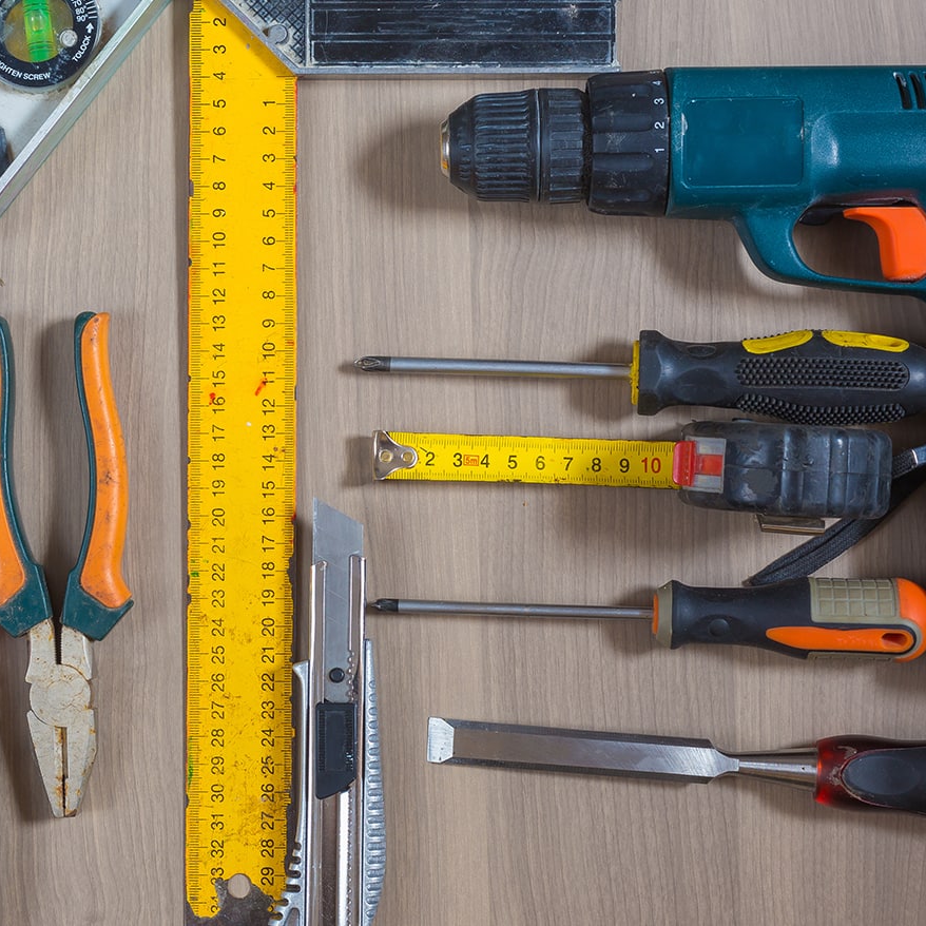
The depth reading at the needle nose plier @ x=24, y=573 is 490mm.
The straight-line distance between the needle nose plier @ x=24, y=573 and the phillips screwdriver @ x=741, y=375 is 262mm.
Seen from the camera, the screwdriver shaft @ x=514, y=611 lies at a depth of 505mm.
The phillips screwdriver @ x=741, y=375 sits 474mm from the camera.
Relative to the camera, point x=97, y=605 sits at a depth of 490mm.
